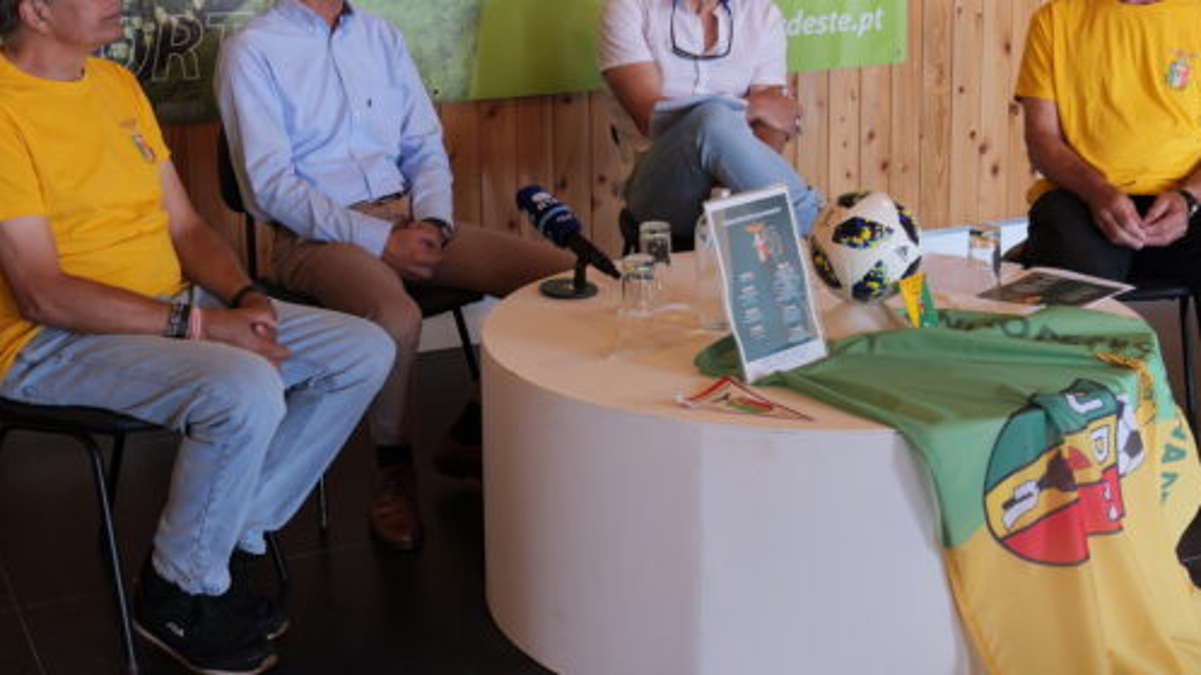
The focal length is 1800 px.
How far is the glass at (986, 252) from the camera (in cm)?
357.1
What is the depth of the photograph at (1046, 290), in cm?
350.7
